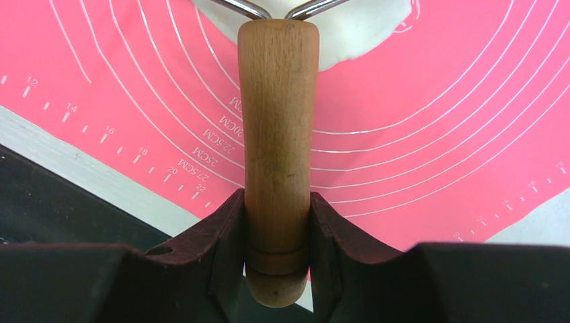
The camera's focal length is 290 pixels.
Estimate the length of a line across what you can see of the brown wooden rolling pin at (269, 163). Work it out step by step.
Real size ≈ 2.5 cm
Edge pixels: (245, 163), (310, 163)
Size in the image = 310 - 245 = 65 px
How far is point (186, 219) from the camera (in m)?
0.18
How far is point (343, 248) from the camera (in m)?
0.07
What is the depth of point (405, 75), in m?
0.15
